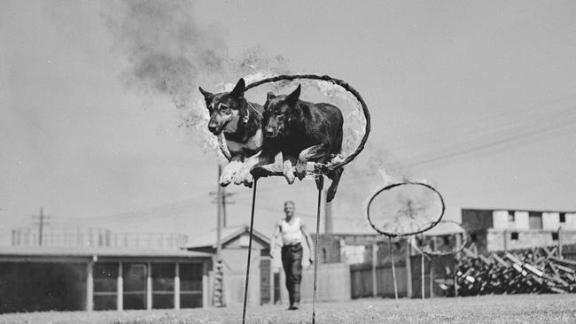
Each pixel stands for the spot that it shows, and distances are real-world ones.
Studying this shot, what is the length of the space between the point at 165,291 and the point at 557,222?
28754 mm

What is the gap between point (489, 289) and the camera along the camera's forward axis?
1133 inches

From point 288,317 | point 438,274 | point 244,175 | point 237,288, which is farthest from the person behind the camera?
point 237,288

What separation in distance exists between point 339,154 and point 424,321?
2.49m

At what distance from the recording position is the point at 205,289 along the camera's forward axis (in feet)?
152

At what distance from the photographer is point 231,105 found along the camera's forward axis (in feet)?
32.3

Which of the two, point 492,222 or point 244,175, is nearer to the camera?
point 244,175

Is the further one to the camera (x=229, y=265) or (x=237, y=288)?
(x=229, y=265)

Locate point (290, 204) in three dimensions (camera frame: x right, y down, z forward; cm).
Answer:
(5, 90, 1711)

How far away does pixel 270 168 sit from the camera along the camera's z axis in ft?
33.7

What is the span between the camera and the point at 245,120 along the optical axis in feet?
33.3

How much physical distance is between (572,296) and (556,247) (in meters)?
8.03

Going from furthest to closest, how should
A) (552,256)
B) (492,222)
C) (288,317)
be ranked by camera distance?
(492,222)
(552,256)
(288,317)

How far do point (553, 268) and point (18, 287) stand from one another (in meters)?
27.2

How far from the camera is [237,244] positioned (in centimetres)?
5300

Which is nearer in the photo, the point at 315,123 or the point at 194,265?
the point at 315,123

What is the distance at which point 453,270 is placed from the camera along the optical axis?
31.6m

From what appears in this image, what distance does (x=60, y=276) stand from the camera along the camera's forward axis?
42.9 m

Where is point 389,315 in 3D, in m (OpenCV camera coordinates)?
(1.52, 2.31, 12.31)

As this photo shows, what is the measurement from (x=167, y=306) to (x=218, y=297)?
5403 mm

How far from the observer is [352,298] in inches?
1578

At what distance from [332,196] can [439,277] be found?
2210cm

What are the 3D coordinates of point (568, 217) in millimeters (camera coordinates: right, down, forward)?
(20215, 3992, 59062)
